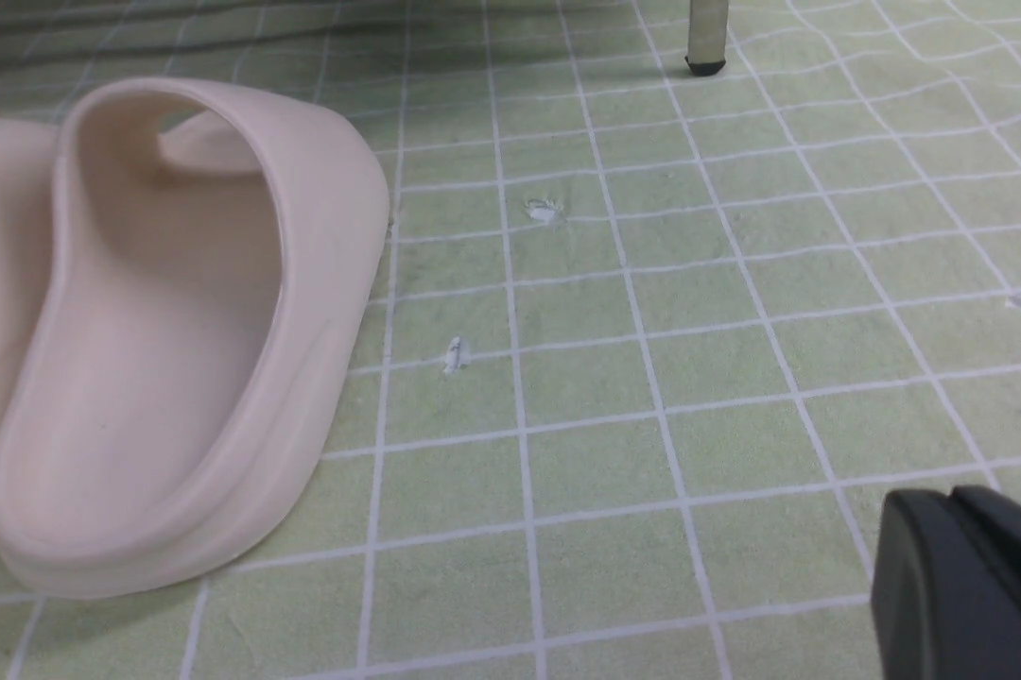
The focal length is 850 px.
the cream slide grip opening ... 100 mm.
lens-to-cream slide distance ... 313 mm.
